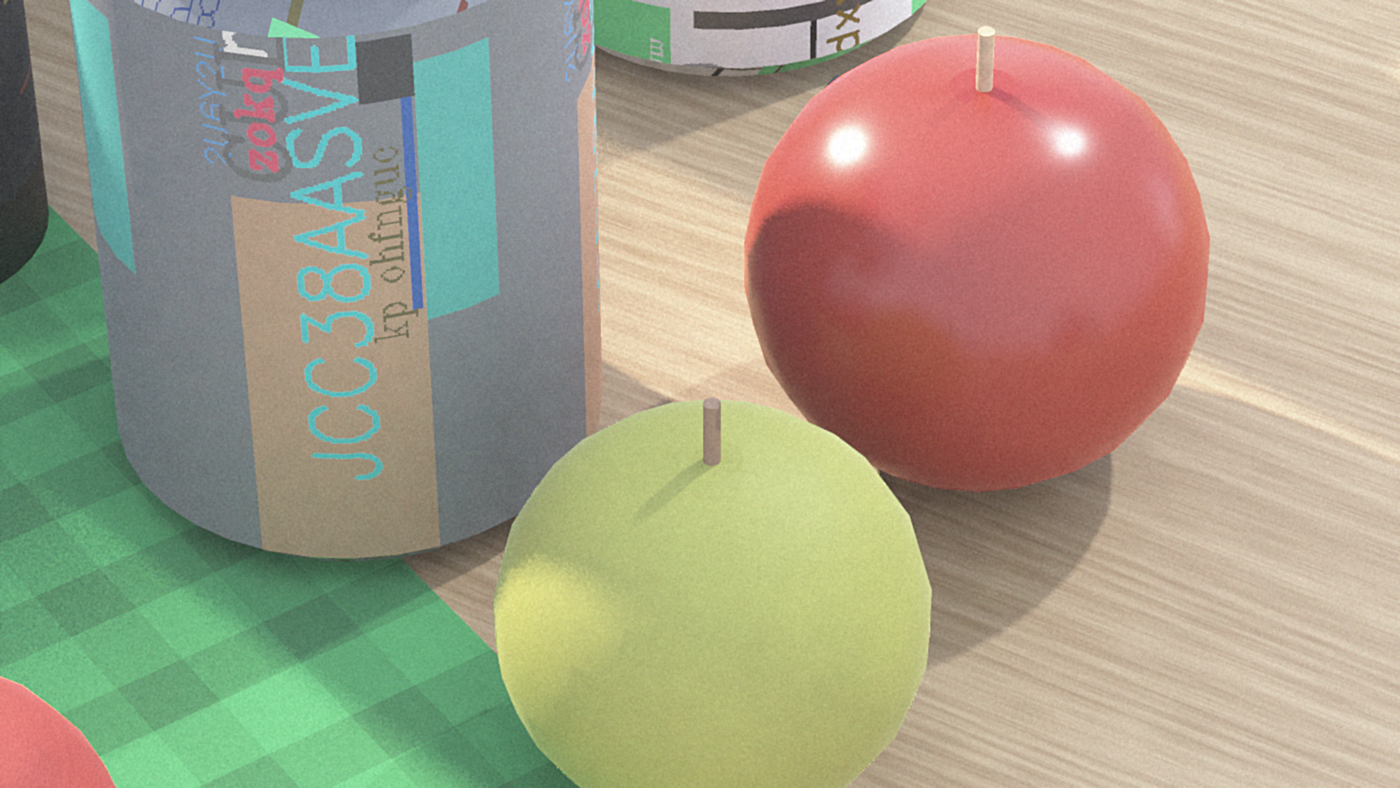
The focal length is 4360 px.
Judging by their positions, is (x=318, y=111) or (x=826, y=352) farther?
(x=826, y=352)

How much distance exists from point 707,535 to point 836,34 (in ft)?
0.636

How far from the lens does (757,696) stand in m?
0.592

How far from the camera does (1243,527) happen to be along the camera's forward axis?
679 millimetres

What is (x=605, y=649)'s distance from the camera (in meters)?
0.594

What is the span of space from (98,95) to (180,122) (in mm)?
19

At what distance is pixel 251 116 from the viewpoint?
61.4 cm

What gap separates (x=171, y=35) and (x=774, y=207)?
0.102 metres

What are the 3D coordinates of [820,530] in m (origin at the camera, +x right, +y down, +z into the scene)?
(0.017, 0.019, 0.597)

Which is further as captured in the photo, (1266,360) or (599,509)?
(1266,360)

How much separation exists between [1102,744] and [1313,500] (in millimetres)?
66

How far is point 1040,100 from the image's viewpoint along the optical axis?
0.654 metres

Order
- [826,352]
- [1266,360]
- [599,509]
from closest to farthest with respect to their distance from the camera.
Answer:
[599,509] → [826,352] → [1266,360]

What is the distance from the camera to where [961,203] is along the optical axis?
64.3 centimetres

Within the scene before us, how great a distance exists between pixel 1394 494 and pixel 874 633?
0.401 feet

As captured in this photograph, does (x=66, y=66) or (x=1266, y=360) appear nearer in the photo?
(x=1266, y=360)

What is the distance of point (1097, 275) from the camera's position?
0.645 meters

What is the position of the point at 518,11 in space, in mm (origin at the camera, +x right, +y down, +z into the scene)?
(-26, -54, 617)

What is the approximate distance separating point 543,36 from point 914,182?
6.1 cm

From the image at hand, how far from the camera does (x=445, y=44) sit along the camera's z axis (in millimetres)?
611

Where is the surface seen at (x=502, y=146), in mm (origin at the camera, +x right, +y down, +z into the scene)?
(-28, -36, 628)

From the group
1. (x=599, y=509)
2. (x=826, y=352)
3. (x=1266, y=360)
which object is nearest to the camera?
(x=599, y=509)

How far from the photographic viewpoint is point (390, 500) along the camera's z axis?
65.8cm
